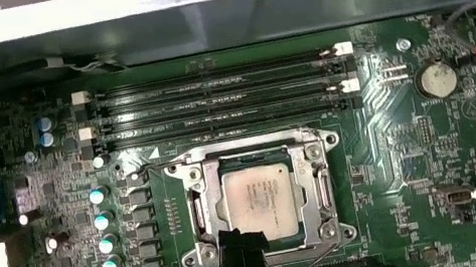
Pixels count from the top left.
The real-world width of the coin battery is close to 2.3 centimeters.
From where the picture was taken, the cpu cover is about 22.5 centimeters away.
